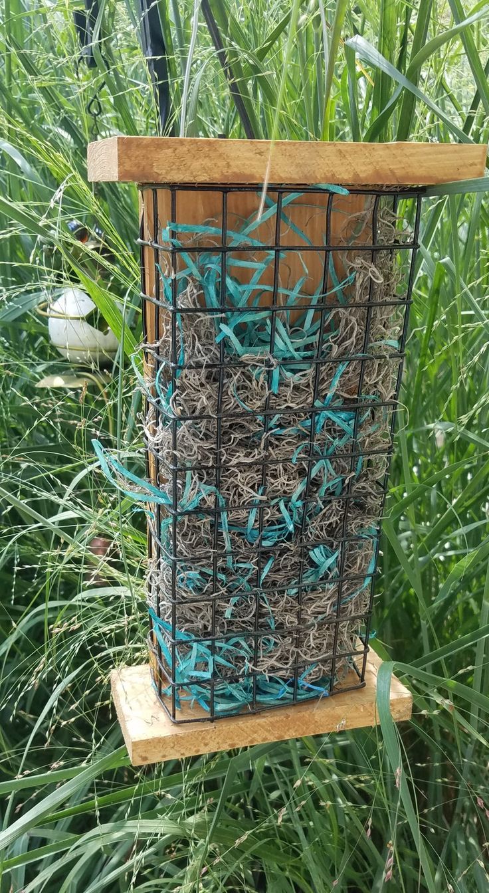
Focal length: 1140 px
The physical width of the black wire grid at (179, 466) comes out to 130 millimetres.
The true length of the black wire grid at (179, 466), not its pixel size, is 280 millimetres.
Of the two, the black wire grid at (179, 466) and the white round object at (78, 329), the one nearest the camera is the black wire grid.
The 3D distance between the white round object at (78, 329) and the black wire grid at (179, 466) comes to 261 millimetres.
